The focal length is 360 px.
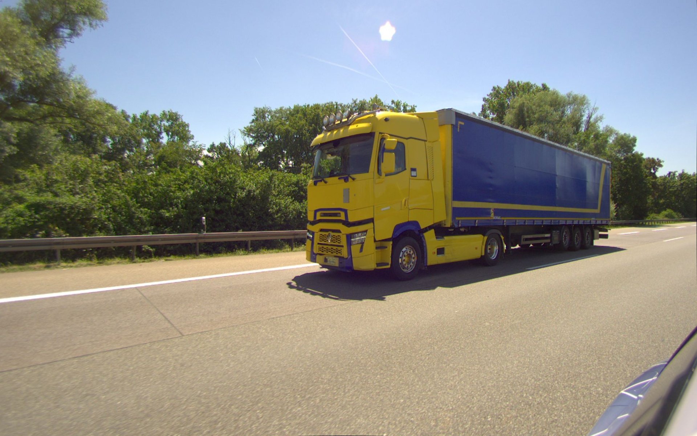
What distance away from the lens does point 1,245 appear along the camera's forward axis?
379 inches

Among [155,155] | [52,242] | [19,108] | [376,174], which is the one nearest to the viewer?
[376,174]

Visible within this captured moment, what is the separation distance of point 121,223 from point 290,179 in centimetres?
815

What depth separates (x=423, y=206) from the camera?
338 inches

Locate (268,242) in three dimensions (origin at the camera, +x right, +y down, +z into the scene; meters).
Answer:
(-3.49, 1.27, 16.59)

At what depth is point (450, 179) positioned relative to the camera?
9.34 m

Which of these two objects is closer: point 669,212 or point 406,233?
point 406,233

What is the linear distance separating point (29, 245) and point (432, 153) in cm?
1119

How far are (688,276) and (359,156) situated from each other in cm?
853

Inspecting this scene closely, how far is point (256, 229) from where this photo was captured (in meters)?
16.0

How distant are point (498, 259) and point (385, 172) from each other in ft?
17.1

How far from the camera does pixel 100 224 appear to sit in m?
12.5

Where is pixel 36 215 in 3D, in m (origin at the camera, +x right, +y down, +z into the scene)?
(-9.51, 0.05, 11.16)

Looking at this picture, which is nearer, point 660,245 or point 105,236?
point 105,236

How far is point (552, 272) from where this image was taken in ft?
30.3

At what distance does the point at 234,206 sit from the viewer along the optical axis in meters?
15.4

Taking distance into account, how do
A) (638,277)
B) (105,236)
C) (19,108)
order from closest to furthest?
(638,277) < (105,236) < (19,108)

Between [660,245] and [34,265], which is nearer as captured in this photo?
[34,265]

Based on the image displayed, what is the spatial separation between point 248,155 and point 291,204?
193ft

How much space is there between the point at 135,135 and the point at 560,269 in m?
85.4

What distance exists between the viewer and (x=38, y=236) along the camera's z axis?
11.0 meters

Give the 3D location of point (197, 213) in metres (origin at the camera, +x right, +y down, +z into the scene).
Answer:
(-6.24, -0.01, 15.37)

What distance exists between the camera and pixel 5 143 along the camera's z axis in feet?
53.9
